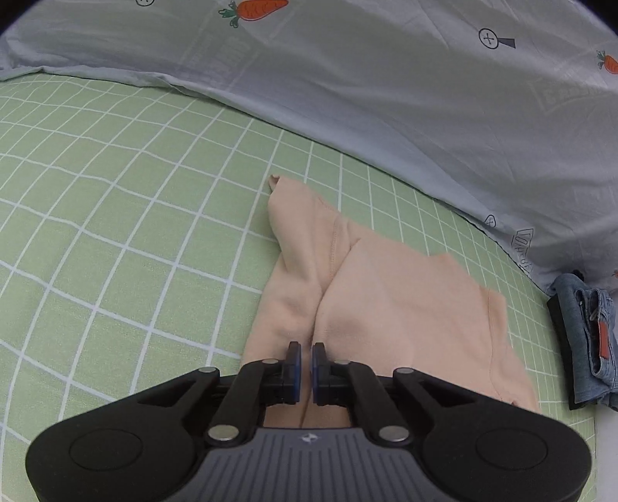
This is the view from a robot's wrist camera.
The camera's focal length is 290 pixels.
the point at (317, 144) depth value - 0.32 meters
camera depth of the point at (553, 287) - 0.44 meters
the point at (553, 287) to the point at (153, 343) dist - 0.66 meters
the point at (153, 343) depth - 0.15 meters
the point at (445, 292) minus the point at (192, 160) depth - 0.05 meters
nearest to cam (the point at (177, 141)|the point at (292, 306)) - The point at (292, 306)
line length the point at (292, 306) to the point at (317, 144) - 0.23 meters
